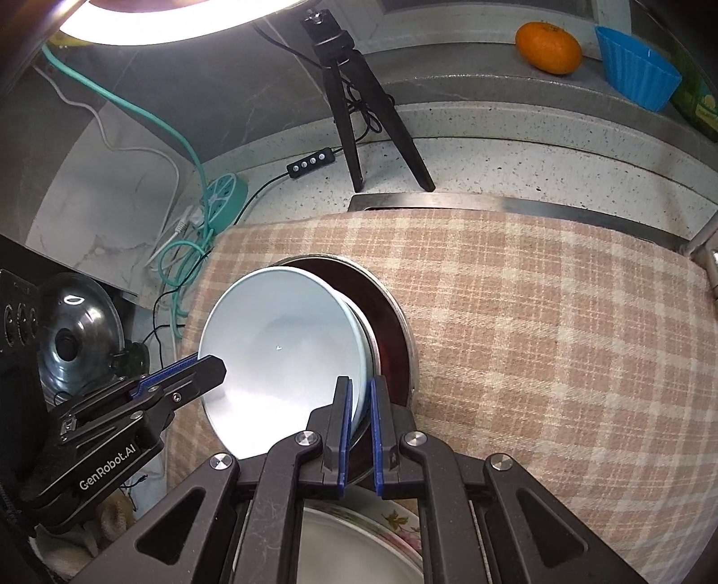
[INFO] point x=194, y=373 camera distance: 13.3cm
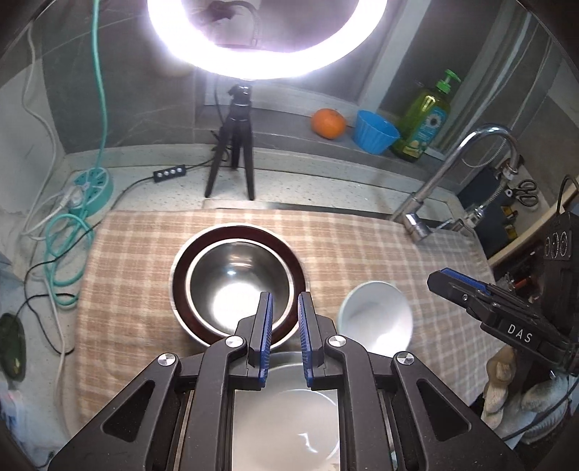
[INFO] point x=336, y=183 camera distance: 50.7cm
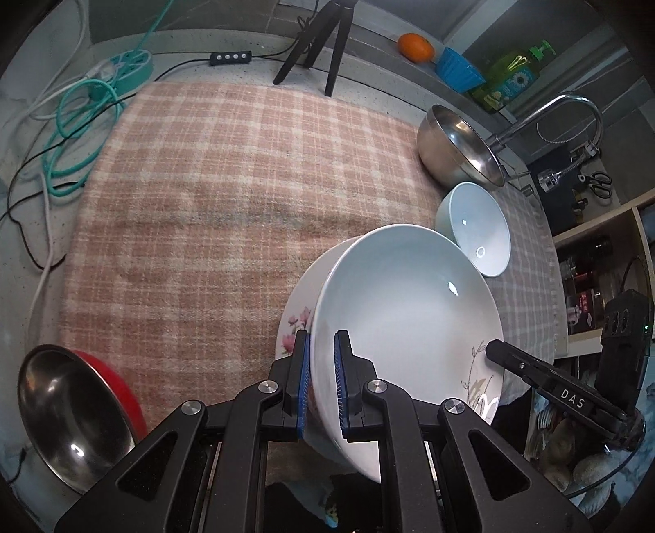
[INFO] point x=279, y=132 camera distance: 23.8cm
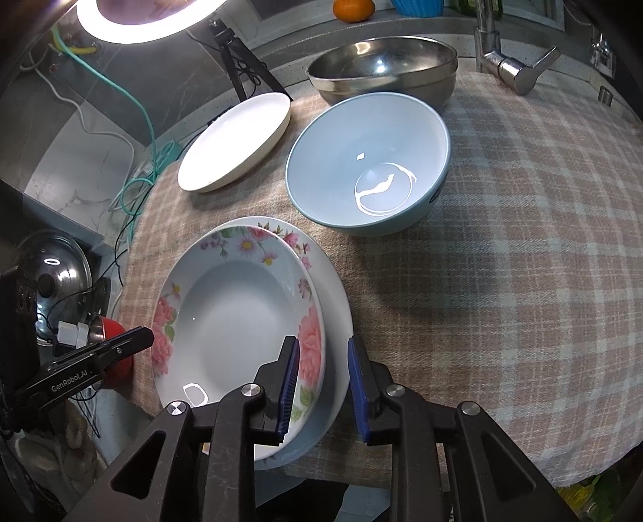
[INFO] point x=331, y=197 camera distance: 16.7cm
